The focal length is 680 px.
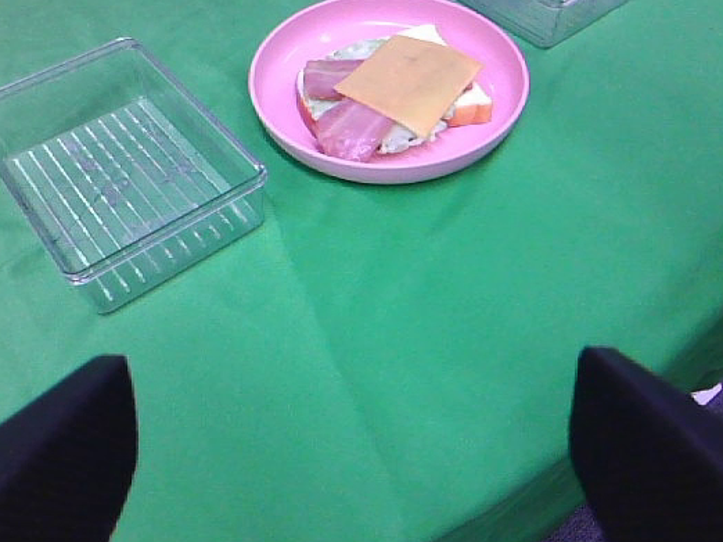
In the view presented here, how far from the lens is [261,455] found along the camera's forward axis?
37.0 cm

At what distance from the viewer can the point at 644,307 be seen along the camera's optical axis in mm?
424

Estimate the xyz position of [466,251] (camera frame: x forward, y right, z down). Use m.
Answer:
(0.448, 0.068, -0.013)

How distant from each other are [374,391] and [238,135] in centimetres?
23.3

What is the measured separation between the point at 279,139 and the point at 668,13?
14.91 inches

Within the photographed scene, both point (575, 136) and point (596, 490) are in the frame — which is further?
point (575, 136)

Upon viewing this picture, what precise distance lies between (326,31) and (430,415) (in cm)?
34.0

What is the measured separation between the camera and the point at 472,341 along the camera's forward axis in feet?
1.344

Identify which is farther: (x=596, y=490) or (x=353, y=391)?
(x=353, y=391)

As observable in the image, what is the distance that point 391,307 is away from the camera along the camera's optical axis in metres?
0.424

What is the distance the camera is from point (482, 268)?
0.440 metres

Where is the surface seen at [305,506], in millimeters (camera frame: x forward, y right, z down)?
(355, -28, 118)

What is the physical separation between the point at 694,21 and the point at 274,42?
1.206ft

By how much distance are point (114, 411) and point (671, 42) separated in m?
0.596

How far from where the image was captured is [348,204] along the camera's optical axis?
1.550ft

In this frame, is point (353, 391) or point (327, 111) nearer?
point (353, 391)

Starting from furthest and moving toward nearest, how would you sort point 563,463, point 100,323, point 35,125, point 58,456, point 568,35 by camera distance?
point 568,35, point 35,125, point 100,323, point 563,463, point 58,456

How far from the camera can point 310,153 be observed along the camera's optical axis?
46.5cm

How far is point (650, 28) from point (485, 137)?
0.712ft

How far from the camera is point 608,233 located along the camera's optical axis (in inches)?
17.97

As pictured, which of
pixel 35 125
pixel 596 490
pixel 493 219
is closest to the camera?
pixel 596 490

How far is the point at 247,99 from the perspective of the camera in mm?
539

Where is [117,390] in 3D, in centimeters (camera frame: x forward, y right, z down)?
(11.2, -3.9, 1.9)
